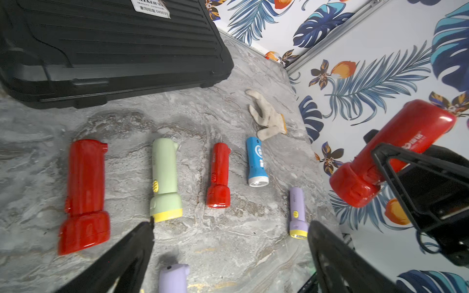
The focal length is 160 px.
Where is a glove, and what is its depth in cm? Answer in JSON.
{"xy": [272, 120], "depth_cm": 52.5}
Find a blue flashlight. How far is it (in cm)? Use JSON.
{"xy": [258, 179], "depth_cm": 37.1}
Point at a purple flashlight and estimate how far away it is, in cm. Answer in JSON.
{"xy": [298, 226], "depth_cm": 40.7}
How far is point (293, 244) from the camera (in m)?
0.429
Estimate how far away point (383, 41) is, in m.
0.596
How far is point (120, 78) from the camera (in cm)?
22.4
